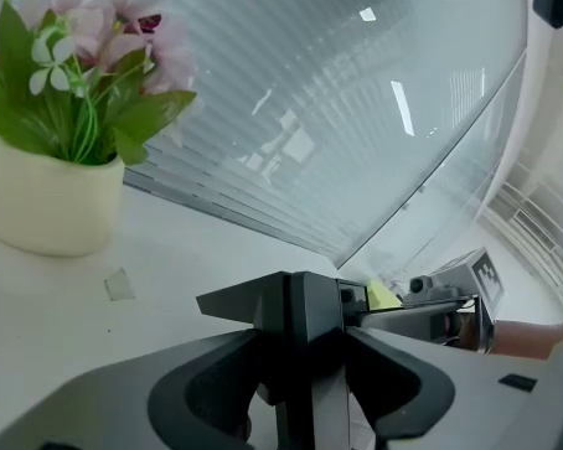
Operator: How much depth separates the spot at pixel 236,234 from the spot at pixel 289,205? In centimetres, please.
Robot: About 8.1 centimetres.
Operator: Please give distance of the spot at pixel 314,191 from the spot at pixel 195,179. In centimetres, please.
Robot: They're about 26.7 centimetres apart.
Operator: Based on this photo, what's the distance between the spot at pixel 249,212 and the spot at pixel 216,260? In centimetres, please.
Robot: approx 15.7 centimetres
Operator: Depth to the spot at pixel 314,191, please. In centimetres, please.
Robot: Close to 45.0 centimetres.
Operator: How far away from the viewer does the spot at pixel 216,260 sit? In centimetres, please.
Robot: The spot at pixel 216,260 sits about 29.0 centimetres away.
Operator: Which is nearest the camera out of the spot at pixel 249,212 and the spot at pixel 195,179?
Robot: The spot at pixel 195,179 is nearer the lens.
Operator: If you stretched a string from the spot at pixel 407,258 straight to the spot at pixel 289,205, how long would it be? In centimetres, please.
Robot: Roughly 120.9 centimetres in a straight line.
